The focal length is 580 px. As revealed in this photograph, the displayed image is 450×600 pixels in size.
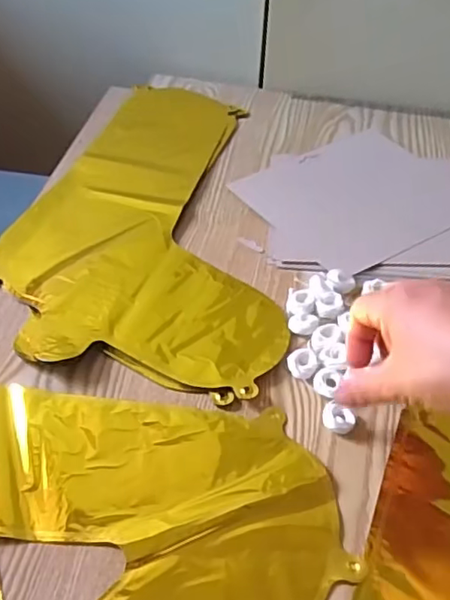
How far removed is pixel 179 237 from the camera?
521mm

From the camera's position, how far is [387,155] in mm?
625

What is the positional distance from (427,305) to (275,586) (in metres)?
0.170

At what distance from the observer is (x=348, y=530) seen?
1.072 ft

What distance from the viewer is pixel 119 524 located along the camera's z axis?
0.323 metres

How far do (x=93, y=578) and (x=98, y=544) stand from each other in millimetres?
18

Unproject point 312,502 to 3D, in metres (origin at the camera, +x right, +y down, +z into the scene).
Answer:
(0.052, 0.119, 0.337)

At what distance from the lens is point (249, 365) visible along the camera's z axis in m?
0.408

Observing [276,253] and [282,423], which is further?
[276,253]

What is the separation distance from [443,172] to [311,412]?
1.130 ft

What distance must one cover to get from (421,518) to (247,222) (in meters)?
0.298

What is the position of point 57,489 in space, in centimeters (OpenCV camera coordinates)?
(-10.0, 11.3, 33.4)

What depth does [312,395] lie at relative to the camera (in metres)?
0.398

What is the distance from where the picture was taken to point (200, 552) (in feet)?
1.030

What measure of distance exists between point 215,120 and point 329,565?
0.501m

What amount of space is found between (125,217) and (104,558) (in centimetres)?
31.0

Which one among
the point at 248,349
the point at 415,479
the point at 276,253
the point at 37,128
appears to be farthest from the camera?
the point at 37,128

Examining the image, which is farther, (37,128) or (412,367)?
(37,128)

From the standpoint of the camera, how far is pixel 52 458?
1.149 ft

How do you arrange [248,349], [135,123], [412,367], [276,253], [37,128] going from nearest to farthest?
1. [412,367]
2. [248,349]
3. [276,253]
4. [135,123]
5. [37,128]

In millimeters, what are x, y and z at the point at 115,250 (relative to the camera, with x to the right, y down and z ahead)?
(-93, -42, 494)

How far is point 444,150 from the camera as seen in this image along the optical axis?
0.649 m

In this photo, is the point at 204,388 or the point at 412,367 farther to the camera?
the point at 204,388
